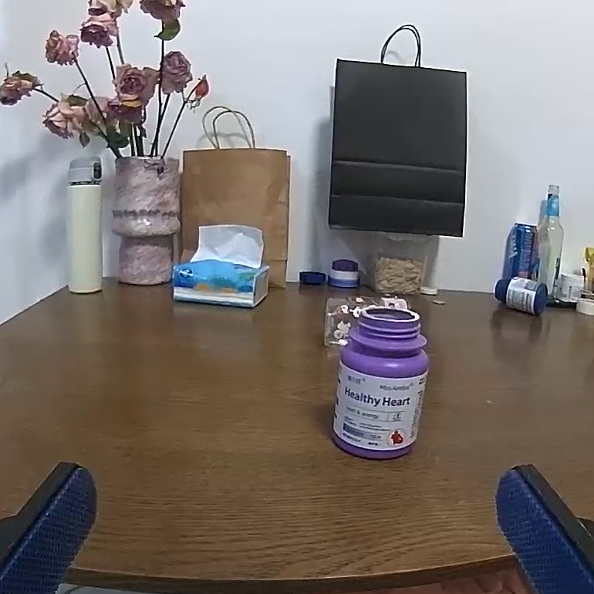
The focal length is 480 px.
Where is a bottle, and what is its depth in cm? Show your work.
Position in the image: (381, 394)
Opposite edges: (337, 378), (425, 388)
Apparent size = sqrt((425 - 337)^2 + (388 - 378)^2) = 89 px
True size ≈ 6.0 cm
Distance = focal length * true size / apparent size = 480 * 6.0 / 89 = 32.4 cm
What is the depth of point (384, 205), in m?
0.83
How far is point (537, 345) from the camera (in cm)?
62.5
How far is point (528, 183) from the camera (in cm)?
95.7
